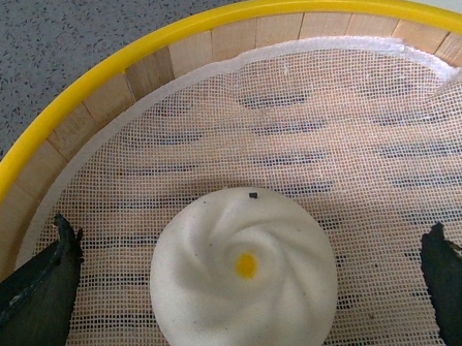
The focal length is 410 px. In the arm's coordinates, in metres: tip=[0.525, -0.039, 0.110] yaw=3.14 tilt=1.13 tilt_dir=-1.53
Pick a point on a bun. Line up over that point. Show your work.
Bun: pixel (243, 284)
Going straight down, the gripper lands at: (244, 259)
Gap right in the picture ≈ -0.001 m
Gap up in the picture ≈ -0.007 m
Picture right, in the arm's axes = (cos(yaw), sin(yaw)) = (cos(3.14), sin(3.14)) = (-1.000, 0.002)
Picture up, in the arm's axes = (-sin(yaw), cos(yaw)) = (-0.002, -1.000)
Move = gap right * picture right + gap up * picture up = -0.001 * (-1.000, 0.002) + (-0.007) * (-0.002, -1.000) = (0.001, 0.007) m
Target = tip + move = (0.525, -0.039) + (0.001, 0.007) = (0.526, -0.032) m
Distance to move = sqrt(0.001^2 + 0.007^2) = 0.007 m
Lined up before moving (within 0.02 m)? 0.007 < 0.02, so yes
